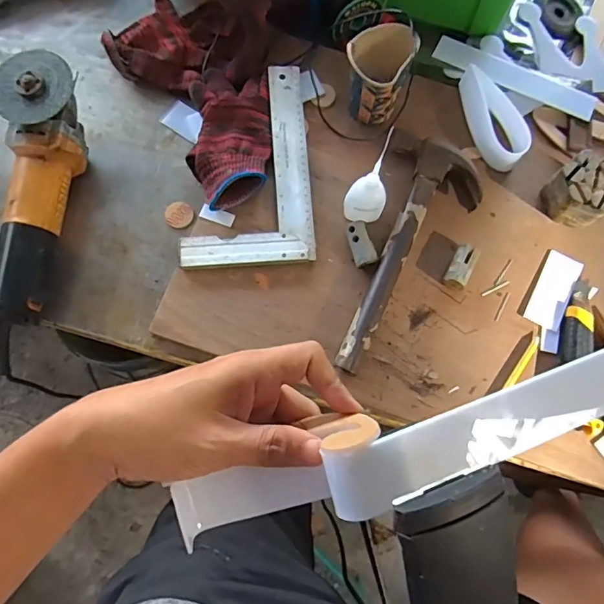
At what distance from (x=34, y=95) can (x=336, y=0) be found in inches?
14.66

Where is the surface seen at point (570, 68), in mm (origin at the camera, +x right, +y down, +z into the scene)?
(345, -301, 630)

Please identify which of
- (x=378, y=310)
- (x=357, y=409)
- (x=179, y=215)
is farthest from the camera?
(x=179, y=215)

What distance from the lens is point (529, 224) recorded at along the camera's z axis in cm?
57.7

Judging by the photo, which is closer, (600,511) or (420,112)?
(420,112)

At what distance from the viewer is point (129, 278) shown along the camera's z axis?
0.56 m

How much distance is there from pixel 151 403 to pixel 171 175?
0.40m

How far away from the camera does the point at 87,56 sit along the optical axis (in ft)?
2.13

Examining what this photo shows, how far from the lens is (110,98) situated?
0.63 meters

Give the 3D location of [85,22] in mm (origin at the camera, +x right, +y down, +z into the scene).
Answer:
(-293, -377, 660)

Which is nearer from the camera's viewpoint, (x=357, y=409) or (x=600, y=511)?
(x=357, y=409)

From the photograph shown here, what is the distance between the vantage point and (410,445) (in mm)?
261

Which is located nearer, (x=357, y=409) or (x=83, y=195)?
(x=357, y=409)

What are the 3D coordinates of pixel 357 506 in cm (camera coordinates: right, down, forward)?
(2.9, 10.7, 25.6)

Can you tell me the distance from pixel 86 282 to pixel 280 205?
0.24 meters

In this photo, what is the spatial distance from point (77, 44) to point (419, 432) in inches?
26.62

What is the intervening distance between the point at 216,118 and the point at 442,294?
1.106 feet

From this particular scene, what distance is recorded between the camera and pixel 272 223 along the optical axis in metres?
0.57

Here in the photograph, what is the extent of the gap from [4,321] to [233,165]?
11.57 inches

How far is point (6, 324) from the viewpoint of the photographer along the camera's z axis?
1.651 ft

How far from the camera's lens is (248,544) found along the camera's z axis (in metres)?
0.48

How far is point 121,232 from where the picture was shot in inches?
22.46

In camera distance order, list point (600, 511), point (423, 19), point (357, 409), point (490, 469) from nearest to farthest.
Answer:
point (490, 469) → point (357, 409) → point (423, 19) → point (600, 511)
